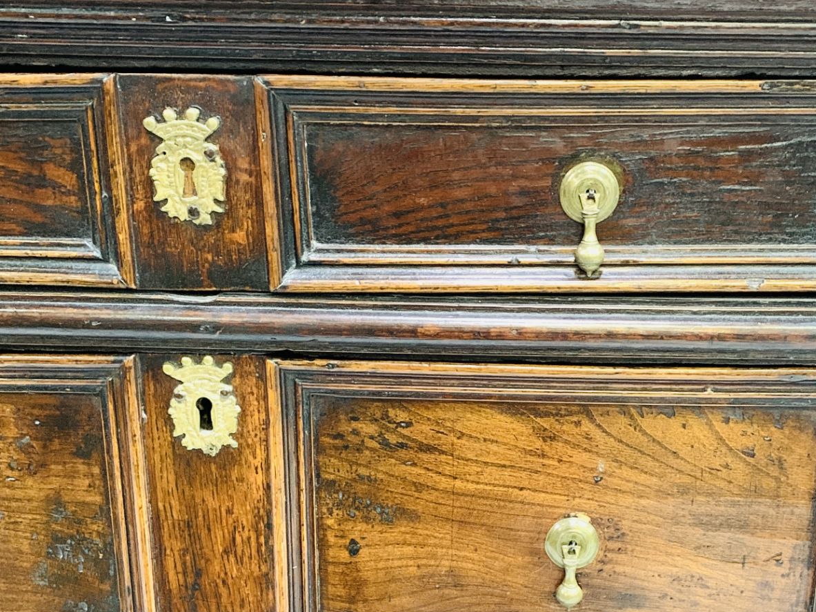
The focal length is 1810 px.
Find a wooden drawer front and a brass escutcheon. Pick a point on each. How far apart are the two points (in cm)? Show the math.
Wooden drawer front: at (516, 156), depth: about 108.3 cm
Brass escutcheon: at (187, 166), depth: about 108.1 cm
Offset across the image: about 19.7 cm
Depth offset = 108.3 - 108.1 = 0.2 cm
Straight-line distance = sqrt(offset across the image^2 + depth offset^2) = sqrt(19.7^2 + 0.2^2) = 19.7 cm
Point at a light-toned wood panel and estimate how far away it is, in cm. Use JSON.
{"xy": [657, 508], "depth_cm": 114.0}
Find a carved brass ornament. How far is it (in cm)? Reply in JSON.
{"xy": [590, 208], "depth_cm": 107.9}
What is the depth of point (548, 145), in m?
1.082
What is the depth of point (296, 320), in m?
1.099
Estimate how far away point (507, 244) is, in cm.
110.0
